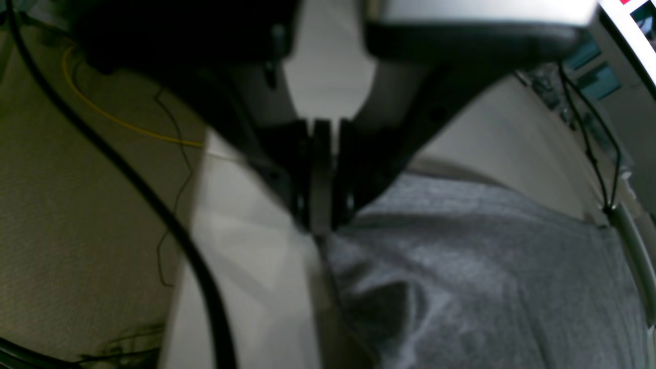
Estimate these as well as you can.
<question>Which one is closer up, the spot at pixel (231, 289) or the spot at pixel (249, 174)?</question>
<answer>the spot at pixel (231, 289)</answer>
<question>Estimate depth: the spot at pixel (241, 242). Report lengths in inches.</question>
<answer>3.9in</answer>
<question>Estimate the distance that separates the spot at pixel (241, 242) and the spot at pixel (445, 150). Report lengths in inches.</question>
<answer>8.3in</answer>
